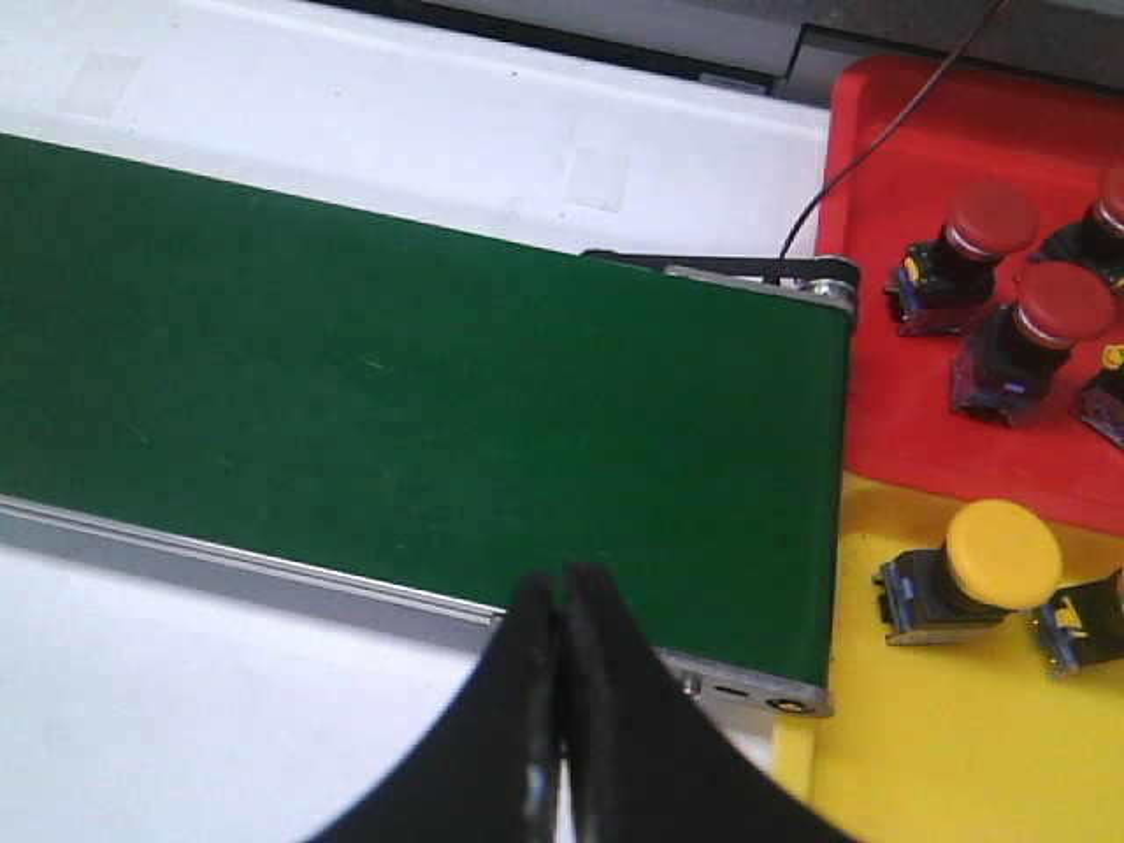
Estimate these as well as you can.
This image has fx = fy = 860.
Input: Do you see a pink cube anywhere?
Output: Nope.
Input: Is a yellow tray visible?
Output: Yep.
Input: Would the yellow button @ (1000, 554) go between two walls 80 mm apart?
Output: Yep.
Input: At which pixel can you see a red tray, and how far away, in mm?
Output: (896, 424), 399 mm
